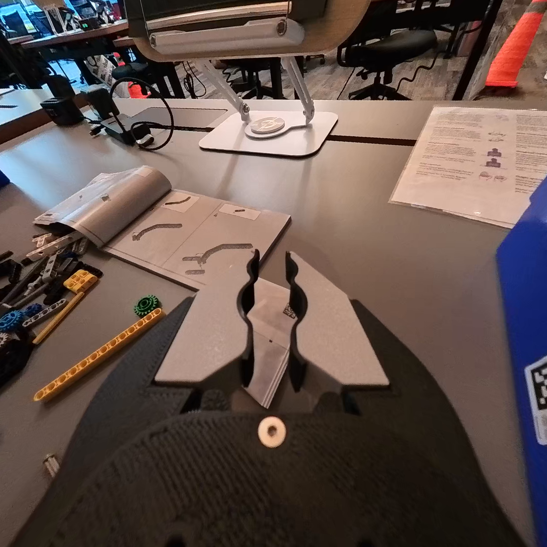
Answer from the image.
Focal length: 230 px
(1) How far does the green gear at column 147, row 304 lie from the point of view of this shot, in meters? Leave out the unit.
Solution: 0.209
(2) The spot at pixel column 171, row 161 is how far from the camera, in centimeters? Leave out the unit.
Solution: 39.7
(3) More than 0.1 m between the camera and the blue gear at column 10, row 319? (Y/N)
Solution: Y
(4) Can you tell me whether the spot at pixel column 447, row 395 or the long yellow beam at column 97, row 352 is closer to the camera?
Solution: spot at pixel column 447, row 395
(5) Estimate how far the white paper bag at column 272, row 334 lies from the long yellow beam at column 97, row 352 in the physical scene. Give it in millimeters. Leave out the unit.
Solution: 143
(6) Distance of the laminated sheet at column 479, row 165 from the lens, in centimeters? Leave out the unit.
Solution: 27.9
